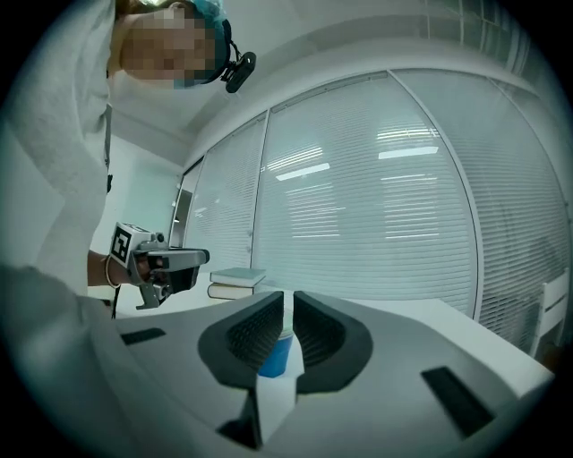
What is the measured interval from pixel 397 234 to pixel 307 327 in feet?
1.823

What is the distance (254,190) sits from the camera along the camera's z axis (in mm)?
875

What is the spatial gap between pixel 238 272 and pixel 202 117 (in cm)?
302.9

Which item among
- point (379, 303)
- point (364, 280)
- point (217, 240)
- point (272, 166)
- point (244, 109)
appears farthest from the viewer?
point (244, 109)

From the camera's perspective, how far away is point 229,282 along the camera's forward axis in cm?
43.8

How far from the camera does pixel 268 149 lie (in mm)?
925

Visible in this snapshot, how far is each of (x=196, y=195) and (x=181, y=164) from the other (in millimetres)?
1390

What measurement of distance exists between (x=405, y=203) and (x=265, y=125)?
3.783ft

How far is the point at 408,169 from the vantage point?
17.80 inches

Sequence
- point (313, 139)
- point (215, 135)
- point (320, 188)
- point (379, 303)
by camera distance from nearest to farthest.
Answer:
1. point (379, 303)
2. point (320, 188)
3. point (313, 139)
4. point (215, 135)

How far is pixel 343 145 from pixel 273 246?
0.669m

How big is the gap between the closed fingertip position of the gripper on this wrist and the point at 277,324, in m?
0.029

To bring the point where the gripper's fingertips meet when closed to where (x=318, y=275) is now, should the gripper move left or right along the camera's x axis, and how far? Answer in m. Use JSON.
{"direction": "right", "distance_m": 0.147}

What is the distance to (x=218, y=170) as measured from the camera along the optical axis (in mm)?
1255

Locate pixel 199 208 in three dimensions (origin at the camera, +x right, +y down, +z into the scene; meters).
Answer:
(-0.924, -0.165, 1.282)

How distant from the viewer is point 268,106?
1079mm

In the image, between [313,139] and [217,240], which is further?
[217,240]

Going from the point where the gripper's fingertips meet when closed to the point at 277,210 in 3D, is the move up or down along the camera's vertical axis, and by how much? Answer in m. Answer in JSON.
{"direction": "up", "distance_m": 0.131}

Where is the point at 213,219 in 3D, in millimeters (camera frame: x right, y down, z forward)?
(-629, -42, 1082)

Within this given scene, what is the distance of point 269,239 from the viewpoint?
746mm

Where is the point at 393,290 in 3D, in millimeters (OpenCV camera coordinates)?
(408, 252, 408)

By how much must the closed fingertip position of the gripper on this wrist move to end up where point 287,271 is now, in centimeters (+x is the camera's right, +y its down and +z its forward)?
(1.3, 18.1, 54.3)

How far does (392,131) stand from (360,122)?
0.188 metres

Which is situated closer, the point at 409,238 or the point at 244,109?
the point at 409,238

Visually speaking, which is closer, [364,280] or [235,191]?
[364,280]

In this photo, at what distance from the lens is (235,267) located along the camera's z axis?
0.824m

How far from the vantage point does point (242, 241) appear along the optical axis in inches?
33.14
